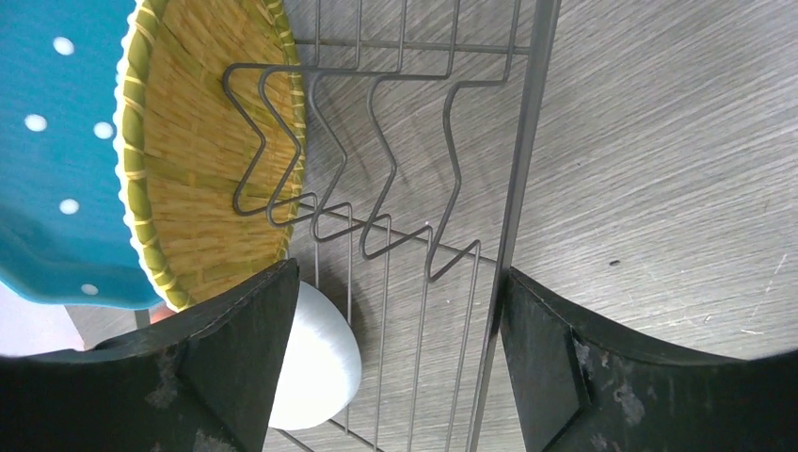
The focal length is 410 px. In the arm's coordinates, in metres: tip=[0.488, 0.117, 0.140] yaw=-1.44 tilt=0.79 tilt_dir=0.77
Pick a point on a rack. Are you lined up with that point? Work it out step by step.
Rack: pixel (538, 42)
Going straight down, the gripper lands at: (498, 209)
Error right in the image: about 0.017 m
Error up in the image: about 0.092 m
Image right, in the arm's axes = (cos(yaw), sin(yaw)) = (cos(-1.44), sin(-1.44)) = (0.130, -0.991)
Image up, in the arm's axes = (-sin(yaw), cos(yaw)) = (0.991, 0.130)
Move = error right * image right + error up * image up = 0.017 * (0.130, -0.991) + 0.092 * (0.991, 0.130) = (0.093, -0.005) m
Goal = tip + move = (0.488, 0.117) + (0.093, -0.005) = (0.581, 0.112) m
Distance to move = sqrt(0.093^2 + (-0.005)^2) = 0.093 m
Lined up (within 0.02 m)? 0.093 >= 0.02, so no
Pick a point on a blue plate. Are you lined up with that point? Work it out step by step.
Blue plate: pixel (68, 254)
Going straight down, the gripper lands at: (498, 209)
Error right in the image: about -0.154 m
Error up in the image: about -0.009 m
Image right, in the arm's axes = (cos(yaw), sin(yaw)) = (cos(-1.44), sin(-1.44)) = (0.130, -0.991)
Image up, in the arm's axes = (-sin(yaw), cos(yaw)) = (0.991, 0.130)
Move = error right * image right + error up * image up = -0.154 * (0.130, -0.991) + (-0.009) * (0.991, 0.130) = (-0.029, 0.151) m
Goal = tip + move = (0.488, 0.117) + (-0.029, 0.151) = (0.459, 0.268) m
Distance to move = sqrt((-0.029)^2 + 0.151^2) = 0.154 m
Lined up (within 0.02 m)? 0.154 >= 0.02, so no
